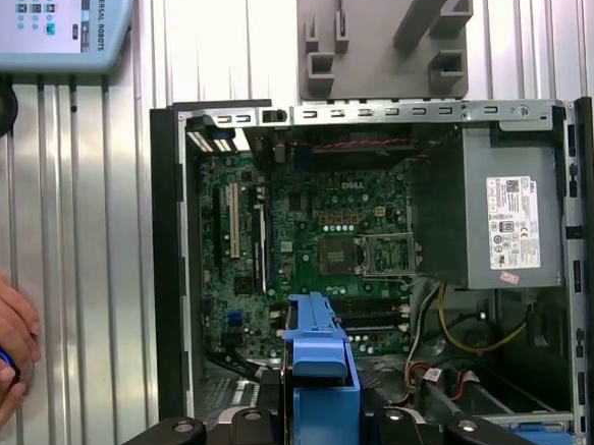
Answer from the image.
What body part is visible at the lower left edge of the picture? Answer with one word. Hand
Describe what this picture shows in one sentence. A gripper with blue parts is above an open desktop computer case, with its green circuit board and metal power supply visible, on a ridged metal surface.
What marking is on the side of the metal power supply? A white label with printed text and codes
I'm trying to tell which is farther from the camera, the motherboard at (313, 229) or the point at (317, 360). the motherboard
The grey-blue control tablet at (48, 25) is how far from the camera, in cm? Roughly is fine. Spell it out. forty-seven centimetres
